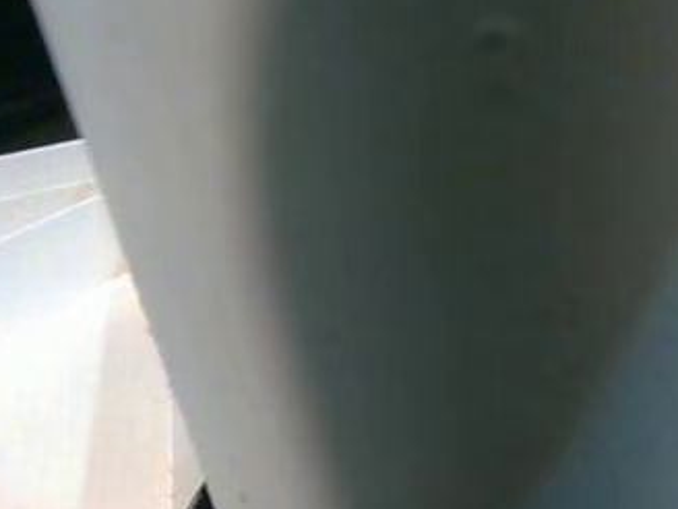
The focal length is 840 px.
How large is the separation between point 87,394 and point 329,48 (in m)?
0.272

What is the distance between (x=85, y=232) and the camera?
35.8 cm

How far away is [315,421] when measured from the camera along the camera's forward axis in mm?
54

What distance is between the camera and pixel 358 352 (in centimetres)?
5.0

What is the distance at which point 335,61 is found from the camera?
1.74 inches

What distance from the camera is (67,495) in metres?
0.251

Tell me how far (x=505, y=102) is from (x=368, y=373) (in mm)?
18

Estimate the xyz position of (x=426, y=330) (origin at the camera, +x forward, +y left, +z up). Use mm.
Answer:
(48, -5, -4)

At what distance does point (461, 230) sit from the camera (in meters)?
0.046

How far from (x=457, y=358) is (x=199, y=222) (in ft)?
0.059

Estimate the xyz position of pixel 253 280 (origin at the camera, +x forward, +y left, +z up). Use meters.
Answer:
(0.052, 0.005, -0.002)

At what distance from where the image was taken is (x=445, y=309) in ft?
0.157

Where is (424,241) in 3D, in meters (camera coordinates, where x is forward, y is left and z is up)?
(0.046, -0.005, 0.001)

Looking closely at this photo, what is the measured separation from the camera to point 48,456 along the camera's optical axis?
271 millimetres

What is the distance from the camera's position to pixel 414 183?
45 millimetres
